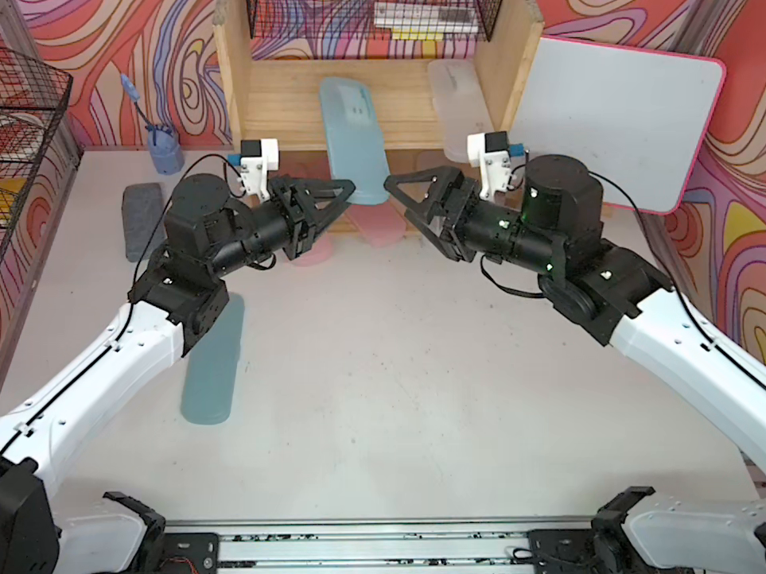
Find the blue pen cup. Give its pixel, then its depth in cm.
(166, 143), 112.7 cm
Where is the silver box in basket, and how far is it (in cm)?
(406, 19), 83.3 cm
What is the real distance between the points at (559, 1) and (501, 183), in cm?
53.3
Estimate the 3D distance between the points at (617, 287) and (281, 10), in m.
0.746
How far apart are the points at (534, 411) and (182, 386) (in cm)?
53.8
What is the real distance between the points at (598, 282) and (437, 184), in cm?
18.8
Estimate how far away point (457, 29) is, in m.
0.849
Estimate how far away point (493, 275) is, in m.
0.626
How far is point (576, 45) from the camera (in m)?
1.004
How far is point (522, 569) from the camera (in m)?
0.751
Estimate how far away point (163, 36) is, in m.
1.074
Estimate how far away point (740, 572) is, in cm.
52.0
